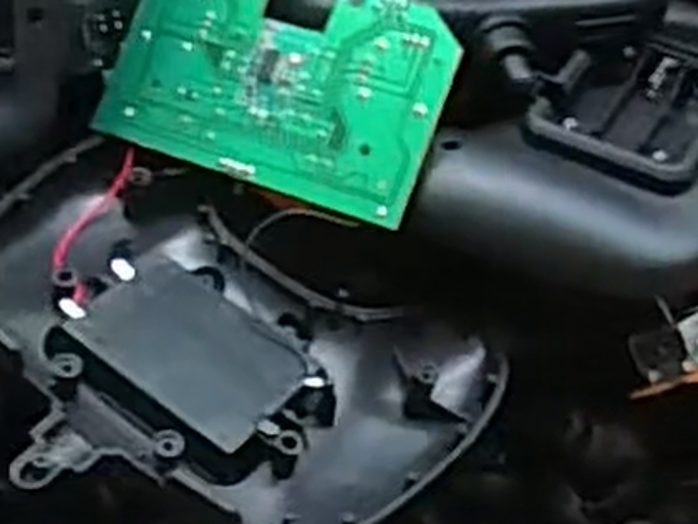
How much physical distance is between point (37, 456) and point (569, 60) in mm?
169

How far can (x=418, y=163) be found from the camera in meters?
0.290

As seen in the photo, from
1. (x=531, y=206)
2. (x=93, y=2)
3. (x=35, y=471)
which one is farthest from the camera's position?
(x=93, y=2)

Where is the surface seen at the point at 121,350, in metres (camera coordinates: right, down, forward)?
(-0.052, 0.020, 0.278)

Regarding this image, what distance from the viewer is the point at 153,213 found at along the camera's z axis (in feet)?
1.078

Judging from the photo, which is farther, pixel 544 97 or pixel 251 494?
pixel 544 97

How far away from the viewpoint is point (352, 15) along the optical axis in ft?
0.992

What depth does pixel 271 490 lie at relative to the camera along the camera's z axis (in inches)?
10.62

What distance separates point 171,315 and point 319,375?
0.124ft

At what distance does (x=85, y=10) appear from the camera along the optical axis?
334 millimetres

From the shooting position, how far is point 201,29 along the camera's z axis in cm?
31.5

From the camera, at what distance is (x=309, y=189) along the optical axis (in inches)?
11.70

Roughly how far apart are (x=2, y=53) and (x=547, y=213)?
0.141m

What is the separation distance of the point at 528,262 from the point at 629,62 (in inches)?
2.97

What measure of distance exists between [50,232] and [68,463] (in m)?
0.076

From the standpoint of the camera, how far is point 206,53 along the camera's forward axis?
12.33 inches

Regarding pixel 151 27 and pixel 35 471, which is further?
pixel 151 27

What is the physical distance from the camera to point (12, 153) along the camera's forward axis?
309 millimetres

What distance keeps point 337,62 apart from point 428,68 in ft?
0.080

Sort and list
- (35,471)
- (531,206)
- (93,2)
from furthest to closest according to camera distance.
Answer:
(93,2), (531,206), (35,471)

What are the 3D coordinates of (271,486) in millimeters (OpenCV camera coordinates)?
(-17, 49, 270)

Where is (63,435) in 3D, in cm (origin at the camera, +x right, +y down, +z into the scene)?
(-6.1, 3.7, 26.1)

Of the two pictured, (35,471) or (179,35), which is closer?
(35,471)
